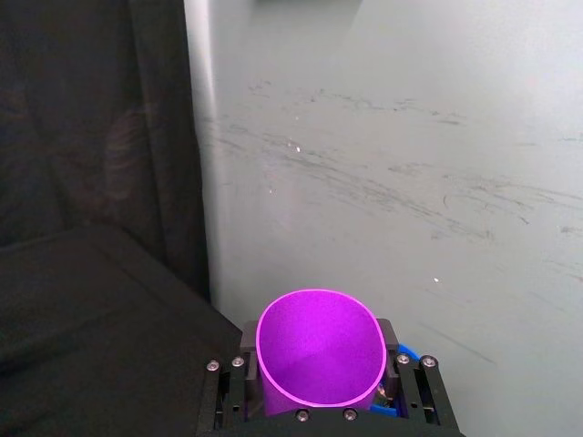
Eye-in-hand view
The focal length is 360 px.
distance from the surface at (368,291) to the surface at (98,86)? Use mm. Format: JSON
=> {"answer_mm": 653}
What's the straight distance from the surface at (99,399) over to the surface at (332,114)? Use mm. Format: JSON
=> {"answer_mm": 529}
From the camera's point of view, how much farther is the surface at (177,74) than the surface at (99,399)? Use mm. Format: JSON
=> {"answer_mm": 398}
